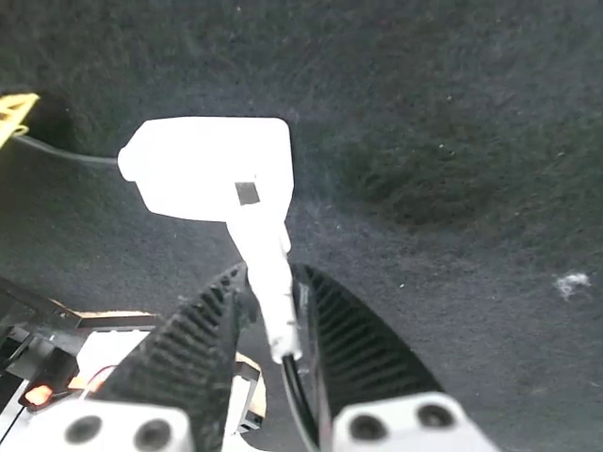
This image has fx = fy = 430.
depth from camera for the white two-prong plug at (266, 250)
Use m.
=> Approx. 0.13 m
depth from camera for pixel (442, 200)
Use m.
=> Approx. 0.14 m
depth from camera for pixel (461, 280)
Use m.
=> Approx. 0.16 m
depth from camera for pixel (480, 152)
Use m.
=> Approx. 0.13 m
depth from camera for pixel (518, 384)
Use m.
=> Approx. 0.20 m
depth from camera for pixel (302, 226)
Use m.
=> Approx. 0.16 m
